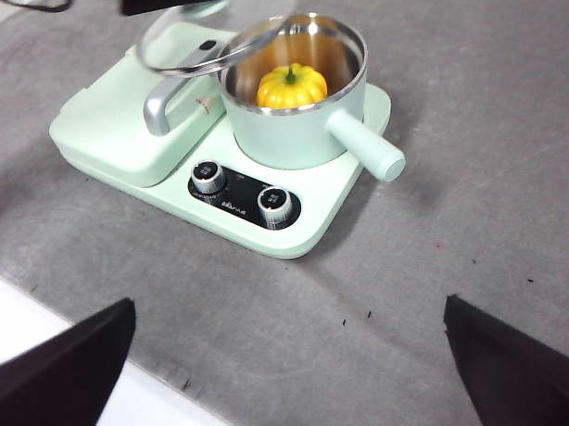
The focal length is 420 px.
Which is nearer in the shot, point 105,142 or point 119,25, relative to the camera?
point 105,142

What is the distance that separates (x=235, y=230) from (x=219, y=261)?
0.060 meters

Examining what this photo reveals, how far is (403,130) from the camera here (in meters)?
0.546

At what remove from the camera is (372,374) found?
1.245ft

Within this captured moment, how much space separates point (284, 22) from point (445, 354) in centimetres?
37.3

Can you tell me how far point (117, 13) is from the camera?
2.647 feet

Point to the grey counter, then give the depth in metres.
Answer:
[467,222], 0.456 metres

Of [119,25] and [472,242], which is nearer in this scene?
[472,242]

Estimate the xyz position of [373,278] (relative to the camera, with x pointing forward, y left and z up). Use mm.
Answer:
(433, -92, -68)

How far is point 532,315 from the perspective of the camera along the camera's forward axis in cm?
39.2

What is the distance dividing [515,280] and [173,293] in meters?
0.350

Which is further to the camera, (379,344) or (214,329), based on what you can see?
(214,329)

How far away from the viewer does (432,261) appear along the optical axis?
436mm

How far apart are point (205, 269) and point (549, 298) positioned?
13.65 inches

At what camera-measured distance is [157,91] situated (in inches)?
17.79

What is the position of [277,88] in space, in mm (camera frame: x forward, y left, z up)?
(462, 8, 138)

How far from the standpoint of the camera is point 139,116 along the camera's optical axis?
48.7cm

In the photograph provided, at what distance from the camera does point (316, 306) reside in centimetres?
42.3

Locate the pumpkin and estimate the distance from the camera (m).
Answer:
(291, 87), 0.460 m
